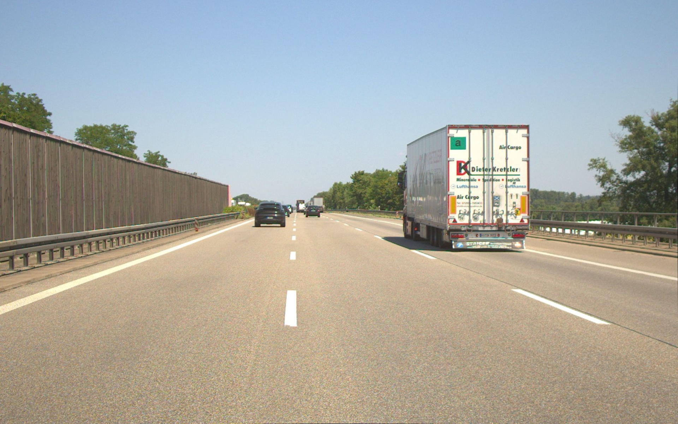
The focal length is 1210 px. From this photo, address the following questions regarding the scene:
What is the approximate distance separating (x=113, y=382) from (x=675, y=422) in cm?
456

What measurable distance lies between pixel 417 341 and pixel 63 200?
22.9 meters

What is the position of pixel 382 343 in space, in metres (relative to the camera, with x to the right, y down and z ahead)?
(0.49, 1.43, 12.89)

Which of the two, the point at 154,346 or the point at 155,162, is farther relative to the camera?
the point at 155,162

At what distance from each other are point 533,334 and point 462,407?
4982 mm

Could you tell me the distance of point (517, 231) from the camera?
36.9m

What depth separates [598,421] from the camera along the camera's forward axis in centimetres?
841

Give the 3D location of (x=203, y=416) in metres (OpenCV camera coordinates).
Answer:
(-0.94, 1.46, 8.52)

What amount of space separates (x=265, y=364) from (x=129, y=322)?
423cm

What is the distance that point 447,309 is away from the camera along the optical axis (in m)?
16.8

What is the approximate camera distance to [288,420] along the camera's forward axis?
8.36 metres

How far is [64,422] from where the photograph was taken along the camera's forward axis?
324 inches

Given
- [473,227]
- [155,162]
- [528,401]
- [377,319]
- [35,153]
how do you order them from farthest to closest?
1. [155,162]
2. [473,227]
3. [35,153]
4. [377,319]
5. [528,401]

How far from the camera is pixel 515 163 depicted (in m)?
36.8

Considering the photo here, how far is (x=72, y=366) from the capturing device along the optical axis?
10975mm

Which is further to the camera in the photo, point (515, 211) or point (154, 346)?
point (515, 211)

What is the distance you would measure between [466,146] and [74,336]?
24261 mm

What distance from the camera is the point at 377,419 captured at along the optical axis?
27.5 ft

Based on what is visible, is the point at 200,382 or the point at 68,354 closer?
the point at 200,382

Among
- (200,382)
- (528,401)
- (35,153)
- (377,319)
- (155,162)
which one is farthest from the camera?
(155,162)

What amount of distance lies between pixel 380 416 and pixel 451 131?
31.7m

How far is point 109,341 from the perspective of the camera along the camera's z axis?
13.1 meters

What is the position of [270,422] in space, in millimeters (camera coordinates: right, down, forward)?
(-452, 1446, 8220)
